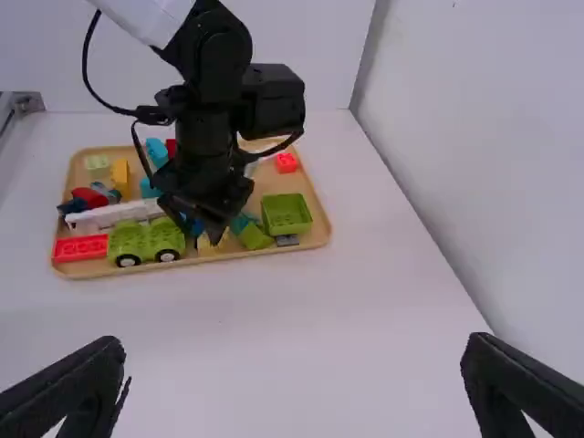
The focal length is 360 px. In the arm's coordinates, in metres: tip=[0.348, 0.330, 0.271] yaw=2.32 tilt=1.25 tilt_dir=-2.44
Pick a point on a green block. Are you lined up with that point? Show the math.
Green block: pixel (285, 212)
Spot straight below the gripper: below the picture
Error right in the picture ~ 0.022 m
Error up in the picture ~ 0.340 m
Picture right, in the arm's axes = (cos(yaw), sin(yaw)) = (cos(2.32), sin(2.32)) = (-0.681, 0.732)
Picture up, in the arm's axes = (-sin(yaw), cos(yaw)) = (-0.732, -0.681)
Move = error right * picture right + error up * picture up = 0.022 * (-0.681, 0.732) + 0.340 * (-0.732, -0.681) = (-0.264, -0.215) m
Target = tip + move = (0.348, 0.330) + (-0.264, -0.215) = (0.084, 0.115) m
Distance to move = sqrt((-0.264)**2 + (-0.215)**2) = 0.340 m
Lined up (within 0.02 m)? 0.340 >= 0.02, so no
